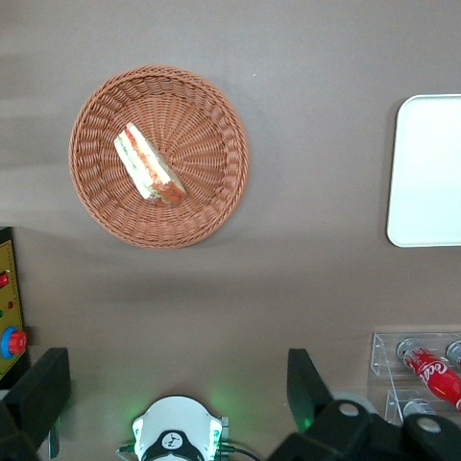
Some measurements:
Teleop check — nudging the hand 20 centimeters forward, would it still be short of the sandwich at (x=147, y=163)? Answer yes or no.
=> Yes
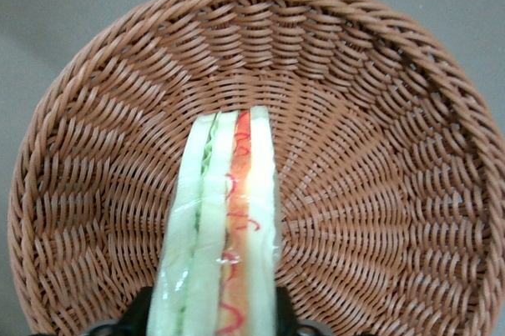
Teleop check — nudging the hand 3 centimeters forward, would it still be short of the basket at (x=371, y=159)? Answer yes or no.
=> Yes
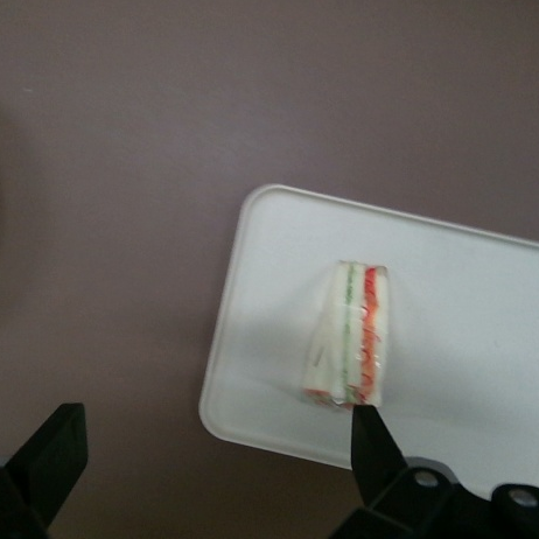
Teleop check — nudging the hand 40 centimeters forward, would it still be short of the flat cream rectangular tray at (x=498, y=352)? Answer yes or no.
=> No
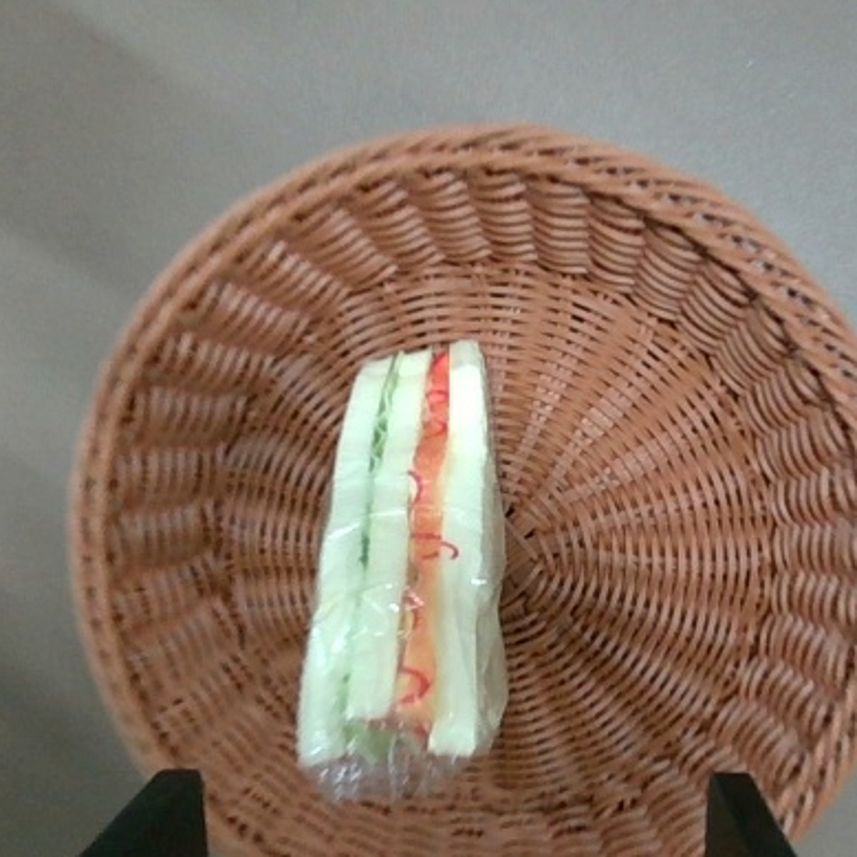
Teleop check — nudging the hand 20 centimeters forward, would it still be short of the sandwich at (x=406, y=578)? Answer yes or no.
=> No
